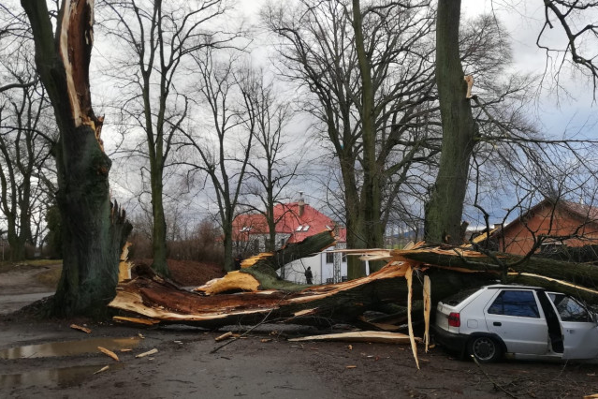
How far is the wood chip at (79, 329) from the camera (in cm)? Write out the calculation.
Edges: (70, 325), (91, 331)
True span ≈ 41.6 cm
Apparent span = √((91 - 70)² + (331 - 325)²) = 22 px
Focal length ≈ 510 px
Distance from the camera = focal length · true span / apparent span = 510 · 41.6 / 22 = 964.4 cm
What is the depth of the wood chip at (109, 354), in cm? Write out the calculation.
Edges: (97, 346), (119, 360)
True span ≈ 38.8 cm
Apparent span = √((119 - 97)² + (360 - 346)²) = 26 px
Distance from the camera = focal length · true span / apparent span = 510 · 38.8 / 26 = 761.1 cm
